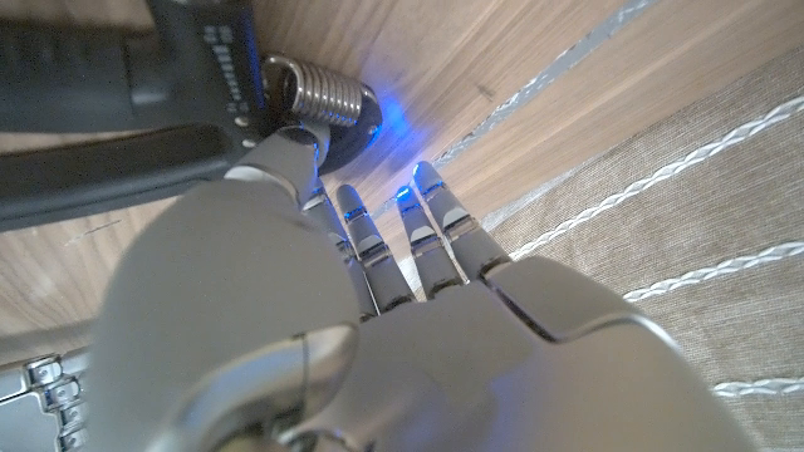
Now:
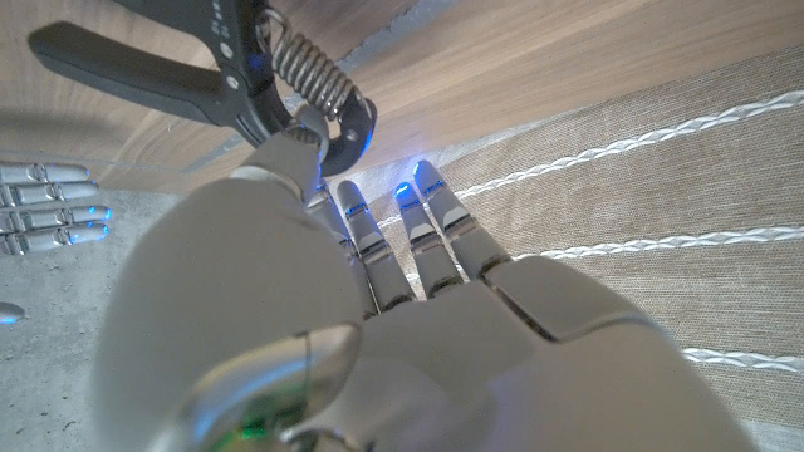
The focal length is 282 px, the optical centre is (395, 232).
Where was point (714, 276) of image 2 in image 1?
out of view
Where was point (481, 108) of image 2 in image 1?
[515, 183]
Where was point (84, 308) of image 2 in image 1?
out of view
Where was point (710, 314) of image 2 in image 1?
out of view
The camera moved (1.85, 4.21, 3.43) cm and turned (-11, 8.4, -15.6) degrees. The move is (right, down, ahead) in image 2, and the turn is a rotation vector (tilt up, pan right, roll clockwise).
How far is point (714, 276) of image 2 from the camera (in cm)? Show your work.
Same point in image 1: out of view, so can't triangulate
Depth by eye ≈ 27.7 cm
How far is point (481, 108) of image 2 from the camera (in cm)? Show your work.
Same point in image 1: (515, 183)
Lens distortion: small, but non-square pixels can throw off triangulation
Depth by eye ≈ 32.5 cm
